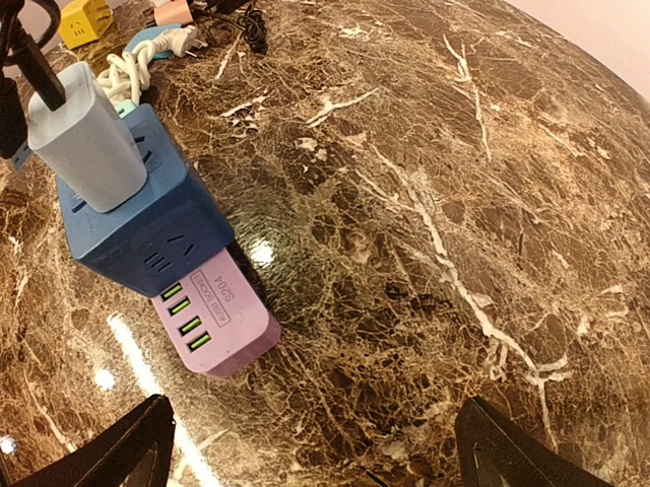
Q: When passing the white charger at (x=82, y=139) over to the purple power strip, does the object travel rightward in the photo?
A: Yes.
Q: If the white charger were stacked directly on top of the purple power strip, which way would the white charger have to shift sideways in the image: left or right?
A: Right.
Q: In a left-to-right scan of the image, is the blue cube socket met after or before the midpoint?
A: Before.
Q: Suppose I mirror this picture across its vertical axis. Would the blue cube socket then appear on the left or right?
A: Right.
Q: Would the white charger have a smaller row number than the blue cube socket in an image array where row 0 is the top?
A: Yes.
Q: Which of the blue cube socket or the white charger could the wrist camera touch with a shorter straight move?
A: The white charger.
